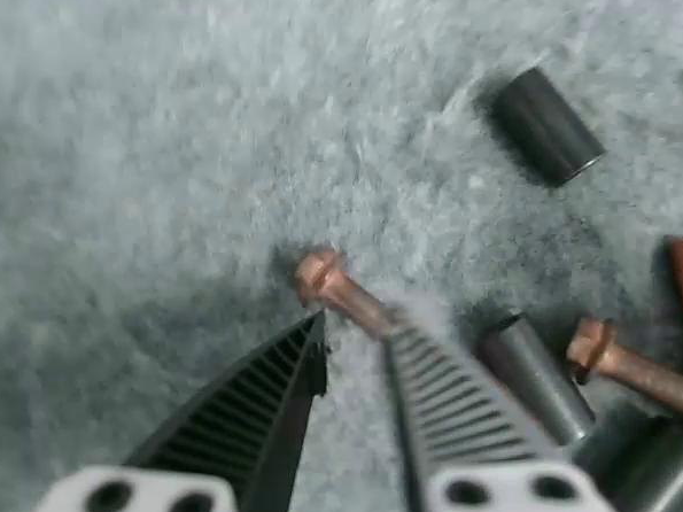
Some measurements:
**Question:** I need to know: is the spot at pixel (x=381, y=456) over 0.27 m from the camera? Return a boolean.
**Answer:** false

**Question:** Which sits further from the lens, the copper bolt seen at (x=320, y=278) or the spot at pixel (x=416, y=433)?
**Answer:** the copper bolt seen at (x=320, y=278)

**Question:** Estimate depth: the spot at pixel (x=428, y=324). A rough figure will do.
**Answer:** about 0.15 m

**Question:** The spot at pixel (x=234, y=7) vs the spot at pixel (x=426, y=433): is the first one nearer the camera? Return a boolean.
**Answer:** false

**Question:** In the actual world, the copper bolt seen at (x=320, y=278) is how far from the spot at pixel (x=428, y=324)? A rough figure will do.
**Answer:** about 0.04 m

**Question:** Quick one: depth of the spot at pixel (x=627, y=400)? A rough figure will do.
**Answer:** about 0.15 m

**Question:** Tell me how far it is between the spot at pixel (x=627, y=400) and the spot at pixel (x=416, y=433). A rough figure will do.
**Answer:** about 0.09 m

**Question:** Tell me if the spot at pixel (x=414, y=380) is nearer to the camera than 0.25 m. Return a boolean.
**Answer:** true

